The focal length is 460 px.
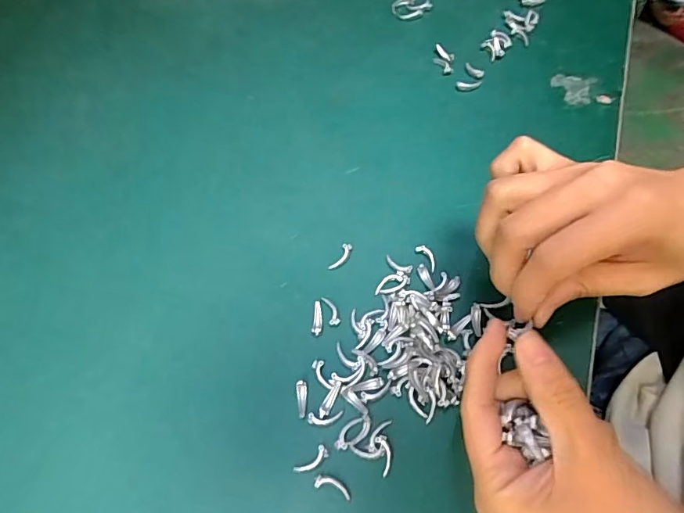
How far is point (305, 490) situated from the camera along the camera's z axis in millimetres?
242

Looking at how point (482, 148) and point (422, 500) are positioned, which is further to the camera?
point (482, 148)

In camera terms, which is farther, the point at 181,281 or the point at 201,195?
the point at 201,195

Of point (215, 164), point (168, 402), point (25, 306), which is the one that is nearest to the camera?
point (168, 402)

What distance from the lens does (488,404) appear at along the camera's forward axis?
20.3 cm

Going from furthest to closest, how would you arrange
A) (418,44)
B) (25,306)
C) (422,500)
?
(418,44), (25,306), (422,500)

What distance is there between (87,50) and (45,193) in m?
0.16

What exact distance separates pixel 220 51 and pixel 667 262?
376 millimetres

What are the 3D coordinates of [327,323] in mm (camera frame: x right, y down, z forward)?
(-9, 41, 281)

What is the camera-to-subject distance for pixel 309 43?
405 mm

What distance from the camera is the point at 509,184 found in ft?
0.70

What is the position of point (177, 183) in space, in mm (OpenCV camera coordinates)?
(-123, -54, 343)

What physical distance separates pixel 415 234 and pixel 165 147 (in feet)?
0.67

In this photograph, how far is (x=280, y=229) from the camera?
31.8 centimetres

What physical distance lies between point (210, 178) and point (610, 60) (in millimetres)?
330

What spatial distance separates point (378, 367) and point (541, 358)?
9.9 cm

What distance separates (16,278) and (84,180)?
0.09 metres

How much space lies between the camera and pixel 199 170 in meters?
0.35

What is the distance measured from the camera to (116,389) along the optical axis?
272 mm

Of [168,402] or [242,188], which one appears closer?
[168,402]

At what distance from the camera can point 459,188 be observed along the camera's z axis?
32.5 centimetres

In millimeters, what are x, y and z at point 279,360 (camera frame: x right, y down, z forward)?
(-37, 62, 275)

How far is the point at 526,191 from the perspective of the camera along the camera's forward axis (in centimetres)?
21.0
